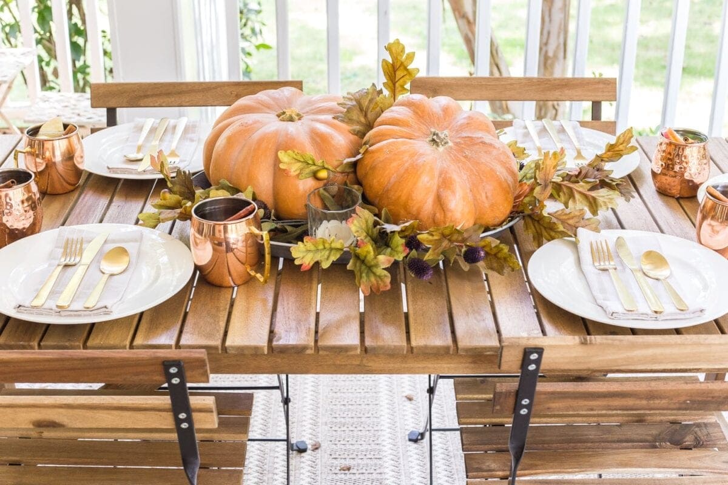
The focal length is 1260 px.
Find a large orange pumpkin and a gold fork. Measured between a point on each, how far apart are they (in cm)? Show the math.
Large orange pumpkin: at (438, 164), depth ≈ 202.9 cm
Gold fork: at (611, 267), depth ≈ 202.6 cm
Offset in the image plane ≈ 32.4 cm
Depth offset = 202.9 - 202.6 = 0.3 cm
Distance = √(offset in the image plane² + depth offset²) = √(32.4² + 0.3²) = 32.4 cm
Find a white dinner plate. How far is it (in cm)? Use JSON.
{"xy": [592, 147], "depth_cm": 249.2}
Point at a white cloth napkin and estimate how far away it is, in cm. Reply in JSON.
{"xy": [88, 280], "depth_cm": 198.8}
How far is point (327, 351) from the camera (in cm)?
187.8
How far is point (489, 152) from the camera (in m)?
2.05
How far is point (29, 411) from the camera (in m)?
1.75
